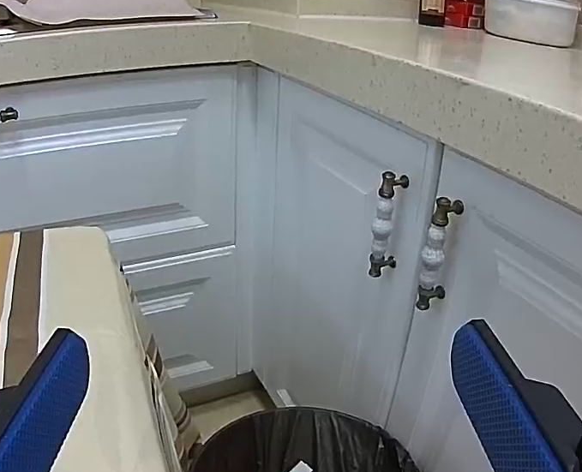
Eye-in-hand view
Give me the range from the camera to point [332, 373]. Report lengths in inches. 30.1 inches
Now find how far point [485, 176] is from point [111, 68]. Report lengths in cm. 50.5 centimeters
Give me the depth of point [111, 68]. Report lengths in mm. 664 millimeters
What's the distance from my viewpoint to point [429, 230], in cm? 47.1 centimeters
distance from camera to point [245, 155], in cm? 84.9 centimeters
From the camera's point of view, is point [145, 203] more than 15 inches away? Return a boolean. true
